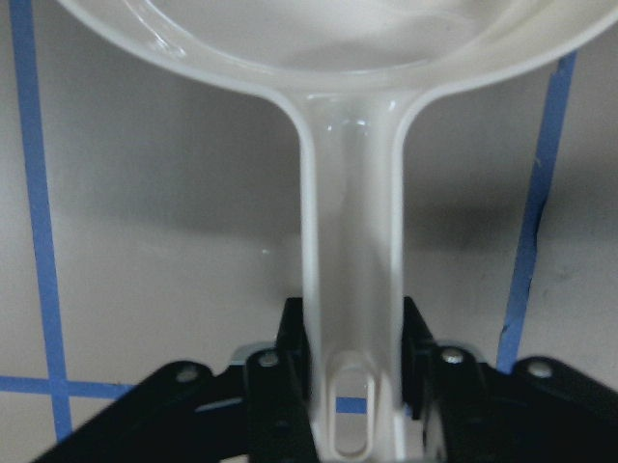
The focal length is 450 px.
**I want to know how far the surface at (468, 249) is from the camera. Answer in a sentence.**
The estimated depth of the surface at (468, 249) from the camera is 8.6 inches.

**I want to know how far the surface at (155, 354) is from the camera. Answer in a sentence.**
The estimated depth of the surface at (155, 354) from the camera is 9.0 inches.

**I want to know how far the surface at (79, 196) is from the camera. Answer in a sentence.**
The estimated depth of the surface at (79, 196) from the camera is 8.5 inches.

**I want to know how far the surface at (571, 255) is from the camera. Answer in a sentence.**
The estimated depth of the surface at (571, 255) from the camera is 8.6 inches.

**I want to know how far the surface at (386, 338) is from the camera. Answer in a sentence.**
The estimated depth of the surface at (386, 338) from the camera is 5.6 inches.

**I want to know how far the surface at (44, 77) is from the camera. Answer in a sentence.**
The estimated depth of the surface at (44, 77) from the camera is 8.1 inches.

